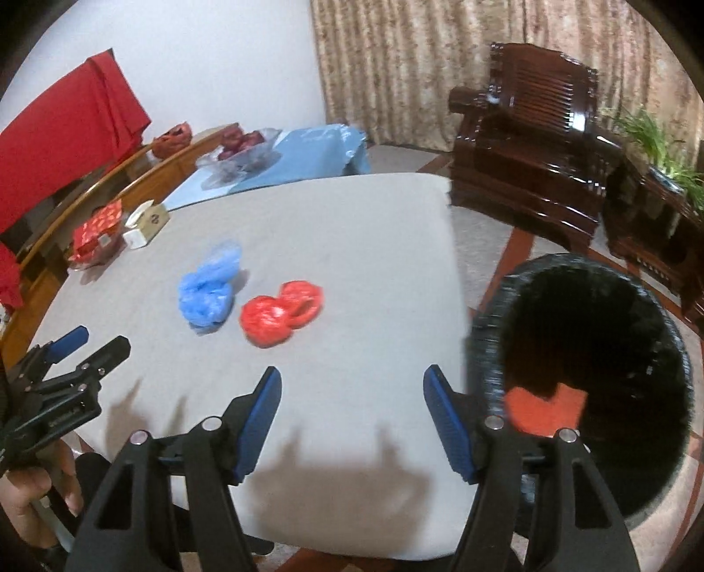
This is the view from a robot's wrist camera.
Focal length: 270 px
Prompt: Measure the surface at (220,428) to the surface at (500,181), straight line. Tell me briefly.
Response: 53.5 inches or so.

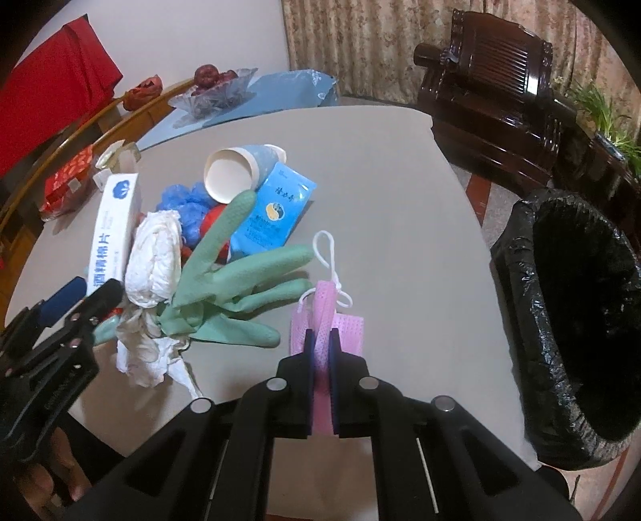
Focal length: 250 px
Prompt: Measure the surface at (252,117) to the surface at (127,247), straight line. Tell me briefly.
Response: 17.8 inches or so.

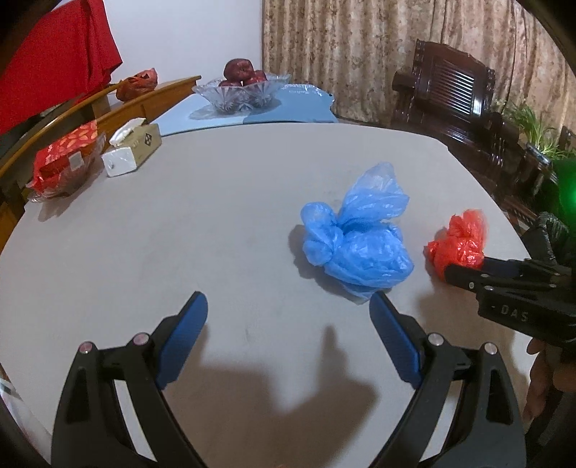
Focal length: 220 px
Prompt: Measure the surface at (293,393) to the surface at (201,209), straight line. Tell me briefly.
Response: 8.5 inches or so.

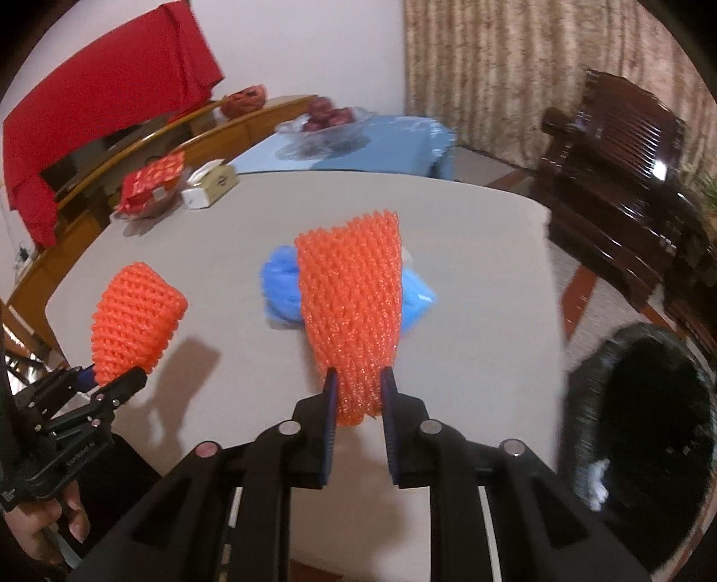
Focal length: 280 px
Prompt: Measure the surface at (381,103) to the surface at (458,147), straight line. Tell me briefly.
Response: 30.4 inches or so.

